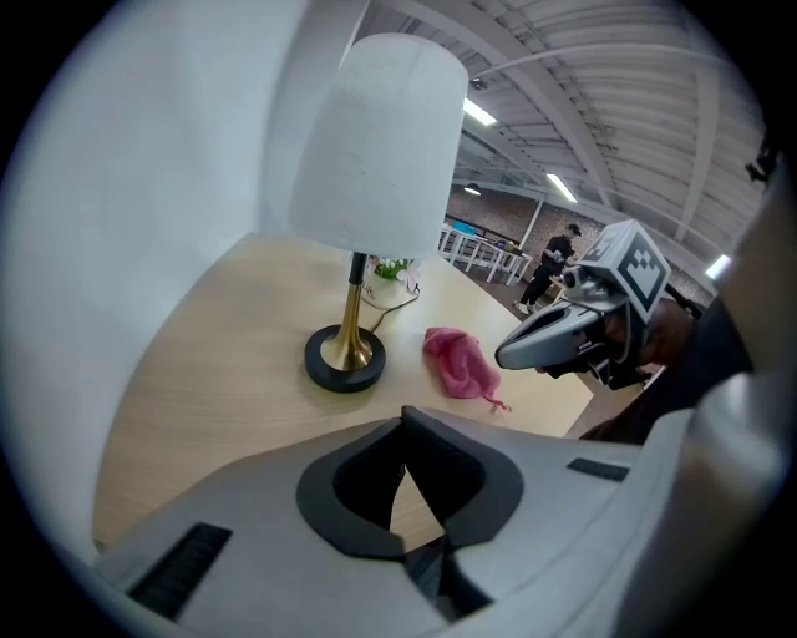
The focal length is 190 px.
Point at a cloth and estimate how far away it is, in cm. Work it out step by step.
Location: (461, 363)
Edges: (442, 384), (486, 360)
Apparent size = sqrt((486 - 442)^2 + (384 - 360)^2) = 50 px
Actual size ≈ 8.6 cm
Depth = focal length * actual size / apparent size = 190 * 8.6 / 50 = 32.7 cm
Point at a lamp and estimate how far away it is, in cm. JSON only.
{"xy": [372, 150], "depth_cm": 9.9}
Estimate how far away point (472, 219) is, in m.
5.546
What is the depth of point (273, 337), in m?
0.293
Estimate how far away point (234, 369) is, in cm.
21.9
